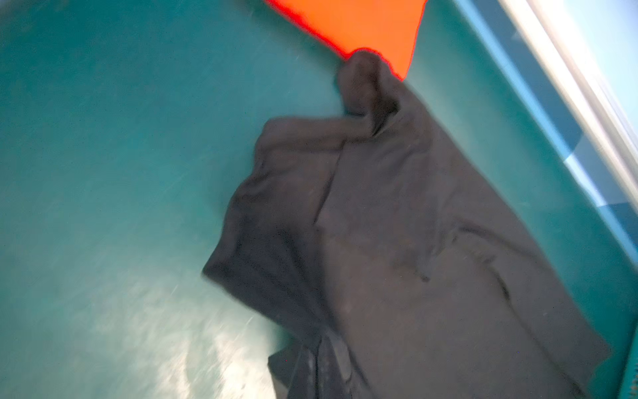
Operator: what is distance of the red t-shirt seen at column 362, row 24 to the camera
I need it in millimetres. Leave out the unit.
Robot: 249
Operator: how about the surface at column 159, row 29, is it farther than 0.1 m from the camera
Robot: Yes
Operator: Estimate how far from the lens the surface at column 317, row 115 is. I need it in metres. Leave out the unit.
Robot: 0.259
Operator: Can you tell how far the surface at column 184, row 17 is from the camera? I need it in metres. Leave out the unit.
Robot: 0.223
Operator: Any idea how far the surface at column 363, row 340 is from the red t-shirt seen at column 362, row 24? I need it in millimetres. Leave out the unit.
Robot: 337
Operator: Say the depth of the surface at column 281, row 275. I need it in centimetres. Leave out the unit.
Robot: 23.3
